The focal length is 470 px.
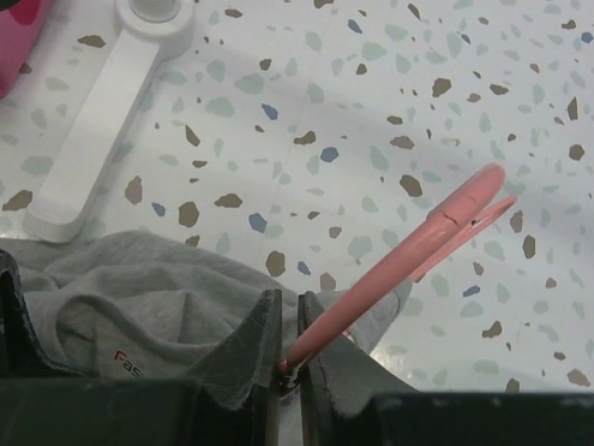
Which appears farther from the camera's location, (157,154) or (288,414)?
(157,154)

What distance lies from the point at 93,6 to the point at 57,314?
10.63 inches

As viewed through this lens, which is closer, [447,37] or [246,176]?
[246,176]

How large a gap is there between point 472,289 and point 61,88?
0.343m

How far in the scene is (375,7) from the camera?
1.413 feet

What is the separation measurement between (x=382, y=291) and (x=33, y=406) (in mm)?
67

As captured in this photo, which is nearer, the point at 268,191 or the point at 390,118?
the point at 268,191

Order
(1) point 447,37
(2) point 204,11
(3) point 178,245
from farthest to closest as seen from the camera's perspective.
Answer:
(1) point 447,37
(2) point 204,11
(3) point 178,245

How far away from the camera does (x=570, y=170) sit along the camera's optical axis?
427 millimetres

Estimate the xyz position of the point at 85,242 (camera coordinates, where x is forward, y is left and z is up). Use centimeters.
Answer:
(30.9, 13.9, -1.3)

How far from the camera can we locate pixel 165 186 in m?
0.338

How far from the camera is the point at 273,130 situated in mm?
371

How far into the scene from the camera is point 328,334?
94 mm

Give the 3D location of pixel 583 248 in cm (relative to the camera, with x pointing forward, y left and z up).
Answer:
(40.4, -24.7, -2.2)

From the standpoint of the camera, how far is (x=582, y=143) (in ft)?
1.441

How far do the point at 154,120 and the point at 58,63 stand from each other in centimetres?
8.1

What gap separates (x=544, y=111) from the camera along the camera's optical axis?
44.0cm

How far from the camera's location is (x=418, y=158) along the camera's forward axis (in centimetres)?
39.4

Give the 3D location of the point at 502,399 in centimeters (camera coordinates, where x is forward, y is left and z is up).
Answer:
(3.3, -1.4, -1.2)

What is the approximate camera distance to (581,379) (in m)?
0.366

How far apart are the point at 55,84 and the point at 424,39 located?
12.20 inches

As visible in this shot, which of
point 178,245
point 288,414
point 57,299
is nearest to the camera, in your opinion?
point 57,299

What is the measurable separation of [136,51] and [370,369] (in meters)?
0.325
